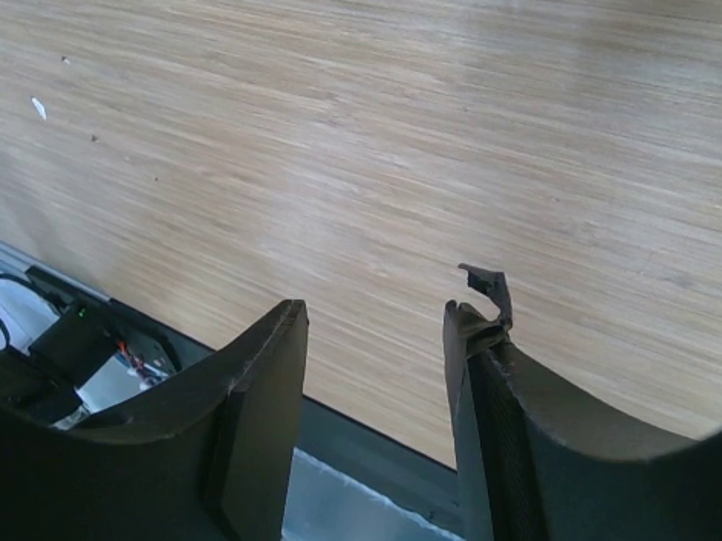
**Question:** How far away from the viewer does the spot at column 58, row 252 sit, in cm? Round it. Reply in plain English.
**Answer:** From the lens, the spot at column 58, row 252 is about 55 cm away.

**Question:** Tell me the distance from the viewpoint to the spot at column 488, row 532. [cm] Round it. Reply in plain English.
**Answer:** From the lens, the spot at column 488, row 532 is about 9 cm away.

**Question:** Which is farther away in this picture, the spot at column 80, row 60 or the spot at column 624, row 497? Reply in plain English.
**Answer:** Between the spot at column 80, row 60 and the spot at column 624, row 497, the object deeper in the scene is the spot at column 80, row 60.

